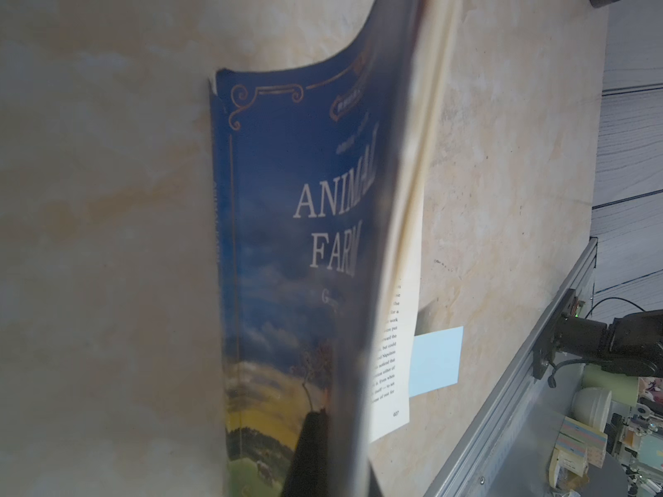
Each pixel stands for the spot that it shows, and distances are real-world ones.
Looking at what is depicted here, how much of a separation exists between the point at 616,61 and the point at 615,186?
22.5cm

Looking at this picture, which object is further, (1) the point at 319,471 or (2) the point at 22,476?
(2) the point at 22,476

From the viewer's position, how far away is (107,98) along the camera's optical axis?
0.09 meters

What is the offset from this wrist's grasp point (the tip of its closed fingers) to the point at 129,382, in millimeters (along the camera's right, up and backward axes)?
(-77, 0, -14)

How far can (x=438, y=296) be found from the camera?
0.26 meters

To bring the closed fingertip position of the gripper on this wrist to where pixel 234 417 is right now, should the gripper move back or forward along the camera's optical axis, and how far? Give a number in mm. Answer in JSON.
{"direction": "forward", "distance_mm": 41}

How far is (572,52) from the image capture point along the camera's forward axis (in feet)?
1.32

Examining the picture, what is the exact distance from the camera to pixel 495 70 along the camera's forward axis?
0.888ft

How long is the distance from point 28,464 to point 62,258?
0.07 meters

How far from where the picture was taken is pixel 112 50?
9.3 centimetres

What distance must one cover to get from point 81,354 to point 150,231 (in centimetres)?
4.9

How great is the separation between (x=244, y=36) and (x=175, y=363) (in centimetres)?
13.9

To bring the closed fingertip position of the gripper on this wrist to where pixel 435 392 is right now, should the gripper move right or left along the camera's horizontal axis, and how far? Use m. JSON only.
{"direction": "right", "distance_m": 0.105}

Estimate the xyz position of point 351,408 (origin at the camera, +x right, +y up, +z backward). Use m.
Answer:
(0.005, -0.039, -0.073)

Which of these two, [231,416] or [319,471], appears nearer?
[319,471]

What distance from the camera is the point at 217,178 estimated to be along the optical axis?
11.8 cm

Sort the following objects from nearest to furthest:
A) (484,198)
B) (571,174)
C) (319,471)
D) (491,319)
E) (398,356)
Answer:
1. (319,471)
2. (398,356)
3. (484,198)
4. (491,319)
5. (571,174)

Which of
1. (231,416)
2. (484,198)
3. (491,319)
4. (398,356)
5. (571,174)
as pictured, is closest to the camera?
(231,416)

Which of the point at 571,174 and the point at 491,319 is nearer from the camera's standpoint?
the point at 491,319

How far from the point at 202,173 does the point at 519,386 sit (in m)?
0.51

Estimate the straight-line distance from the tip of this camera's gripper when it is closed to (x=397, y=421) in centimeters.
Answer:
14.7

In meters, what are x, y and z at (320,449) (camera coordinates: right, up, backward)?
(-0.003, -0.050, -0.072)

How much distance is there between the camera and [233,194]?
119 millimetres

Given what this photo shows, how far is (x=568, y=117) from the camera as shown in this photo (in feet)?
1.40

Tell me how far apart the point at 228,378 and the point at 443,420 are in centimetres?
25.4

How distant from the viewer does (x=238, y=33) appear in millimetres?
119

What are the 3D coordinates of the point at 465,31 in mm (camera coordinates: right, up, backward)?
(106, 162, -231)
